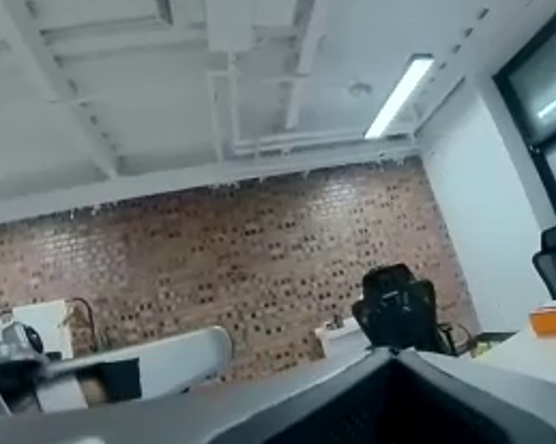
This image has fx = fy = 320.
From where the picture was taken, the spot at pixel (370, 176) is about 3.53 meters away.
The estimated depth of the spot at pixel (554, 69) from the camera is 1.80 meters.
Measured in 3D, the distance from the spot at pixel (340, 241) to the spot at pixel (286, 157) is 1.04 meters.
